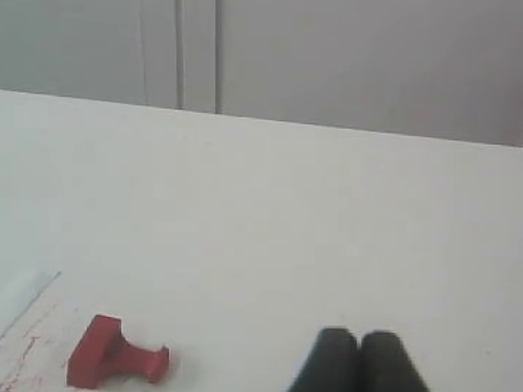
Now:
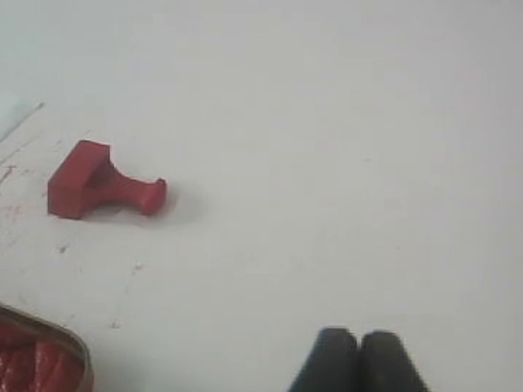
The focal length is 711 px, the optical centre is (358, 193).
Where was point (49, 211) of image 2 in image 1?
[68, 382]
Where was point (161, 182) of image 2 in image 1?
[164, 350]
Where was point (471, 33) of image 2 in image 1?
[438, 183]
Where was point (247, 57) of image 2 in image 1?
[240, 215]
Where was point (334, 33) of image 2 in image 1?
[316, 187]
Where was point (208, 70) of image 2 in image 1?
[205, 230]
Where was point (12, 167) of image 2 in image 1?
[35, 338]
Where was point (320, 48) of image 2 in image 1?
[304, 203]
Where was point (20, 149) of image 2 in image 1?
[42, 320]
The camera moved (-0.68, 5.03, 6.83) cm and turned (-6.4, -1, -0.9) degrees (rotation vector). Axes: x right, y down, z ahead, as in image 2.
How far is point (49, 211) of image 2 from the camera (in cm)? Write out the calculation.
Same point in image 1: (68, 382)
Lens distortion: small
Corrected for the turn = (68, 382) rotated by (6.4, 1, 0.9) degrees = (86, 294)
Shift in y = 294 - 211 = 83 px
Pixels from centre = 294 - 193 = 101 px
Depth = (focal length * move down - pixels from centre * move ahead) / shift = (711 * 5.03 - 101 * 6.83) / 83 = (3576.33 - 689.83) / 83 = 2886.5 / 83 = 34.8 cm
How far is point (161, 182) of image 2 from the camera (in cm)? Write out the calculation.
Same point in image 1: (164, 350)
Lens distortion: small
Corrected for the turn = (164, 350) rotated by (6.4, 1, 0.9) degrees = (179, 265)
Shift in y = 265 - 182 = 83 px
Pixels from centre = 265 - 193 = 72 px
Depth = (focal length * move down - pixels from centre * move ahead) / shift = (711 * 5.03 - 72 * 6.83) / 83 = (3576.33 - 491.76) / 83 = 3084.57 / 83 = 37.2 cm
